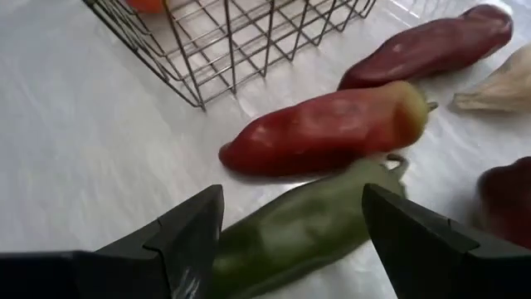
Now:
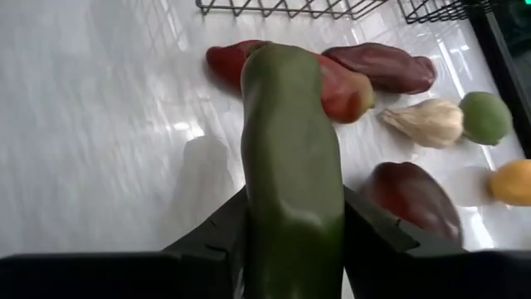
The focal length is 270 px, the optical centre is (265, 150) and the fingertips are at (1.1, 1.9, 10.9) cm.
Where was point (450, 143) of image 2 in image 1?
out of view
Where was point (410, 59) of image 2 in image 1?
[457, 23]
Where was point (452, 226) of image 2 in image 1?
out of view
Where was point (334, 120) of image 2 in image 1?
[393, 148]
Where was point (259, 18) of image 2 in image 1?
[259, 81]
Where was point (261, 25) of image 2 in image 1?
[264, 86]
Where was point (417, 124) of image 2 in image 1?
[515, 92]
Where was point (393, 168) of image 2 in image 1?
[505, 172]
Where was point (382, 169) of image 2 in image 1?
[488, 181]
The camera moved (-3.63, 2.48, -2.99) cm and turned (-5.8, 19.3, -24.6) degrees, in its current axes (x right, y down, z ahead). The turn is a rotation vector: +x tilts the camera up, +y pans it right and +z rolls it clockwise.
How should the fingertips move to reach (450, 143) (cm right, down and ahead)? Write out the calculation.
Match in image 1: out of view, so can't triangulate
Depth ≈ 23.8 cm
Right of the camera ≈ 16.6 cm
Down from the camera ≈ -0.7 cm
From the fingertips = (right, down, depth) − fingertips = (16.6, -0.7, 23.8) − (1.1, 1.9, 10.9) = (15.5, -2.6, 12.9) cm
Would the fingertips close on that exact spot? no
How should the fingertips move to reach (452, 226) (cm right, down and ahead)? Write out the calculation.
Match in image 1: out of view, so can't triangulate
Depth ≈ 16.9 cm
Right of the camera ≈ 11.9 cm
Down from the camera ≈ 4.8 cm
From the fingertips = (right, down, depth) − fingertips = (11.9, 4.8, 16.9) − (1.1, 1.9, 10.9) = (10.8, 2.9, 6.0) cm
Would the fingertips close on that exact spot? no
